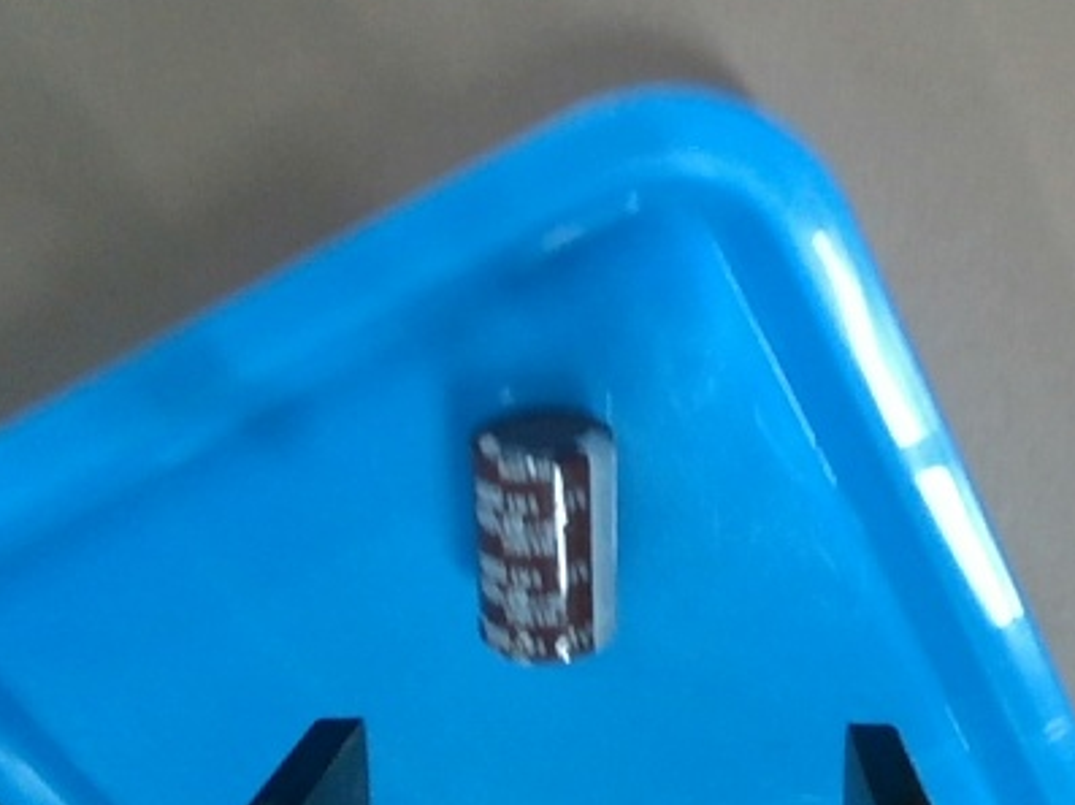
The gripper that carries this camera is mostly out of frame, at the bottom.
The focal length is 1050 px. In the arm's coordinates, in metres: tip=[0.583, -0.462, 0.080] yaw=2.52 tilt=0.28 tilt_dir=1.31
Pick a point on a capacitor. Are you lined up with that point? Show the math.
Capacitor: pixel (540, 540)
Spot straight below the gripper: (590, 614)
Gap right in the image ~ -0.010 m
Gap up in the image ~ 0.019 m
Image right, in the arm's axes = (cos(yaw), sin(yaw)) = (cos(2.52), sin(2.52)) = (-0.813, 0.582)
Image up, in the arm's axes = (-sin(yaw), cos(yaw)) = (-0.582, -0.813)
Move = gap right * image right + gap up * image up = -0.010 * (-0.813, 0.582) + 0.019 * (-0.582, -0.813) = (-0.003, -0.021) m
Goal = tip + move = (0.583, -0.462) + (-0.003, -0.021) = (0.580, -0.483) m
Length of the move = sqrt((-0.003)**2 + (-0.021)**2) = 0.021 m
Lined up (within 0.02 m)? 0.021 >= 0.02, so no
